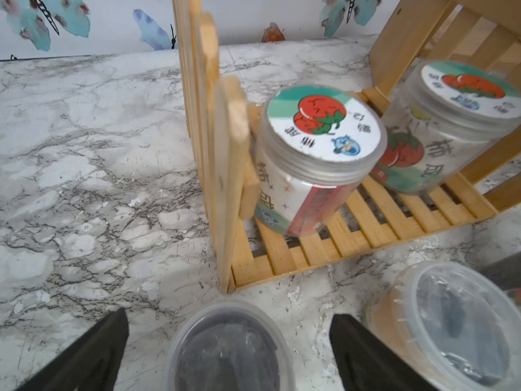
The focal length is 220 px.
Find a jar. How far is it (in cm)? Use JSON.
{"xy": [321, 136], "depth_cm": 13.6}
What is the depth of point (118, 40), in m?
0.398
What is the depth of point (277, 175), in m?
0.148
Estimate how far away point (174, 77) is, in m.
0.355
